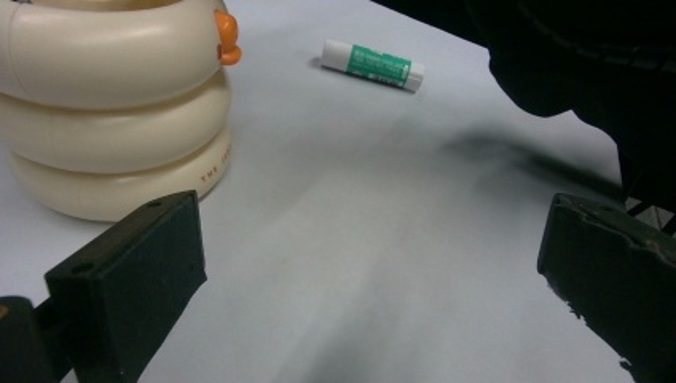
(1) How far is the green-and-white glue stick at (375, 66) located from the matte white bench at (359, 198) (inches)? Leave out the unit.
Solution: 6.2
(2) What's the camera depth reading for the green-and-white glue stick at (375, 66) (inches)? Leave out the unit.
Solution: 12.5
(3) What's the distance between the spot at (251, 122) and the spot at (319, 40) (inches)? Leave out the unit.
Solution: 6.7
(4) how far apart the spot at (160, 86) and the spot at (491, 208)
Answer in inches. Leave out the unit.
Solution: 8.4
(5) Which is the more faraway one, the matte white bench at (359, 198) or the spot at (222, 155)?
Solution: matte white bench at (359, 198)
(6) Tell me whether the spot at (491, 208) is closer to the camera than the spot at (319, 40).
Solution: yes
